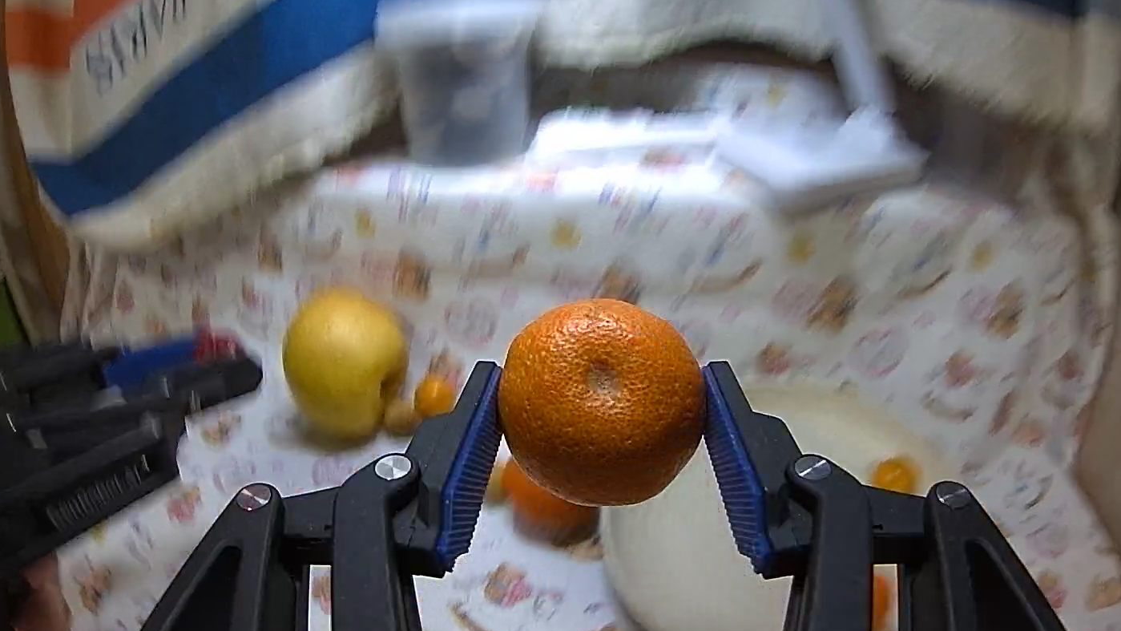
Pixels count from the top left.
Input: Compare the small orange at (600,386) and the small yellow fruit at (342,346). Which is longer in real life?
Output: The small yellow fruit
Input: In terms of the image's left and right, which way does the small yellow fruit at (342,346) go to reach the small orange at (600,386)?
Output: Right
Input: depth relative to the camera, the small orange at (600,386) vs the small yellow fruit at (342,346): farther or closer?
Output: Closer
